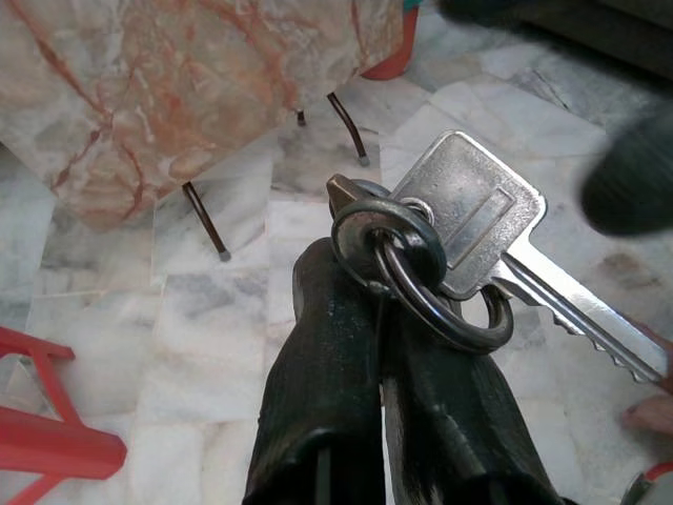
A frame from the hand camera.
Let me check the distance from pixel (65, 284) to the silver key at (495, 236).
About 1234 mm
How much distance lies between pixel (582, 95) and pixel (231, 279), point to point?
About 1119 mm
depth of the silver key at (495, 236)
About 81 mm
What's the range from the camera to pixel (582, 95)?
About 1244 mm
